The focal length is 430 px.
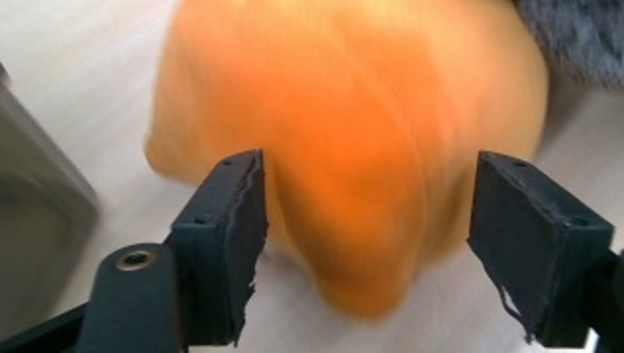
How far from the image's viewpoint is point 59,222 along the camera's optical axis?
194 millimetres

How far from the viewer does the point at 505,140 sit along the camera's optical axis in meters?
0.124

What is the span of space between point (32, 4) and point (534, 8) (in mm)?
326

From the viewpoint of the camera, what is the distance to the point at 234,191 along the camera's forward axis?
8.4cm

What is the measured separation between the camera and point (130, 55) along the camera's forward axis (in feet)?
0.852

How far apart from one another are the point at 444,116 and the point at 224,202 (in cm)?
6.9

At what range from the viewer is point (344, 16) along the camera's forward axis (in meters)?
0.120

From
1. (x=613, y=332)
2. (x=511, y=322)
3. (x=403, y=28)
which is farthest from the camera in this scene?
(x=511, y=322)

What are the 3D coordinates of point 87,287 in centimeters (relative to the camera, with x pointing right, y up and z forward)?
(-9.4, -4.6, 18.4)

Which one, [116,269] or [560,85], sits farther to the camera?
[560,85]

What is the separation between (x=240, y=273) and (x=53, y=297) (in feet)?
0.456

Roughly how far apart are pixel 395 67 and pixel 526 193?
54 millimetres

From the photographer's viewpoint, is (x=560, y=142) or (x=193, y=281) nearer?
(x=193, y=281)

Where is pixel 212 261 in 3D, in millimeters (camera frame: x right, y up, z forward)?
(-17, -14, 73)

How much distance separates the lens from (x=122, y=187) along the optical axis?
0.209 m

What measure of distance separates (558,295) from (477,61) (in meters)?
0.076

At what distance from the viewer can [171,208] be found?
7.82 inches

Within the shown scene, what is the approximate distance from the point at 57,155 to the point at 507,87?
16.7 cm

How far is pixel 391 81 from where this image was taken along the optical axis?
0.380 feet

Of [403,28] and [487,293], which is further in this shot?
[487,293]

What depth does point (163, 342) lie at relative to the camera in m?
0.052

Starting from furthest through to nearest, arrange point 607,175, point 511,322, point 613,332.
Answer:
point 607,175, point 511,322, point 613,332

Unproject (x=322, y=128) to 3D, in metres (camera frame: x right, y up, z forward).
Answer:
(0.003, 0.013, 0.118)
